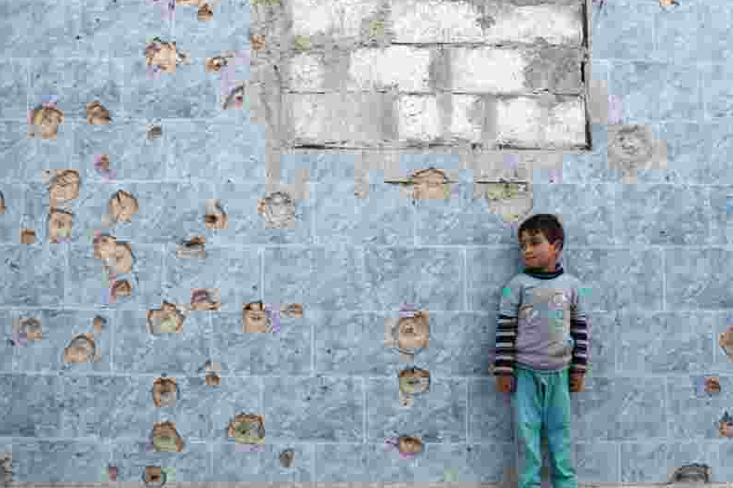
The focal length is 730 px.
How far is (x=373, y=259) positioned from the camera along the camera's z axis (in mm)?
2947

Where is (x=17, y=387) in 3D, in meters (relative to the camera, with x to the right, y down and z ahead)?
(-1.37, 0.56, 2.95)

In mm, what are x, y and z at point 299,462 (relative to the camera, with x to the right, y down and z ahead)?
(-259, 855, 2896)

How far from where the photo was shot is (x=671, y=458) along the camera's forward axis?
2.86 meters

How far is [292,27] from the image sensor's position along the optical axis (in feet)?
9.97

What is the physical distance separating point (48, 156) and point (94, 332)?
75 centimetres

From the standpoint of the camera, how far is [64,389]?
295cm

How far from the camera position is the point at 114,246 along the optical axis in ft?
9.82

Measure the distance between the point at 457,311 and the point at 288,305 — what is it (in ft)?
2.22

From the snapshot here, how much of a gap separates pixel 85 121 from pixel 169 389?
1153mm

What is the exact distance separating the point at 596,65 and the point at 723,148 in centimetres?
63

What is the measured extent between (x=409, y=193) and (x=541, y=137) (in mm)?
597

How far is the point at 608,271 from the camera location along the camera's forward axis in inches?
115

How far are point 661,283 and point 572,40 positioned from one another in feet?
3.52

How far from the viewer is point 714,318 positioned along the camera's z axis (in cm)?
290

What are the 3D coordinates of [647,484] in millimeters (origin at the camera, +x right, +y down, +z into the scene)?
(1109, 948, 2853)

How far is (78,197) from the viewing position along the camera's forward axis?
3016 millimetres

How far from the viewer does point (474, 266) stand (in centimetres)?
293
